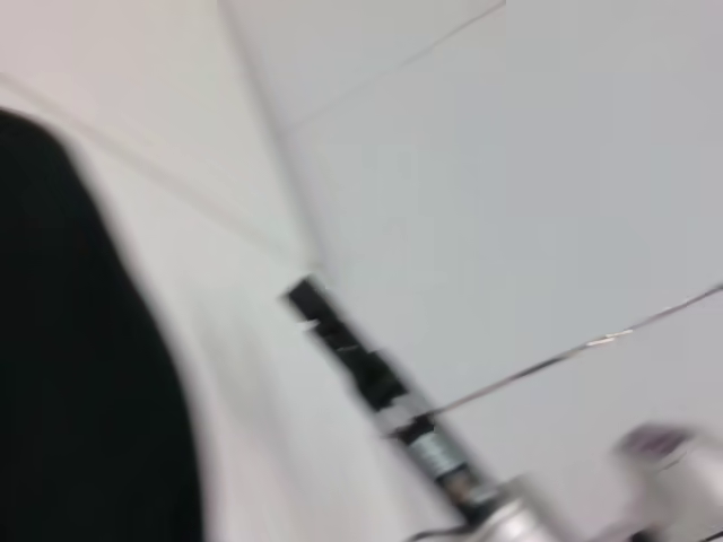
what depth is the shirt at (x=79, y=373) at 29 centimetres
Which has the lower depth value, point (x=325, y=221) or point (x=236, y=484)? point (x=236, y=484)
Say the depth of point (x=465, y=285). 65 centimetres
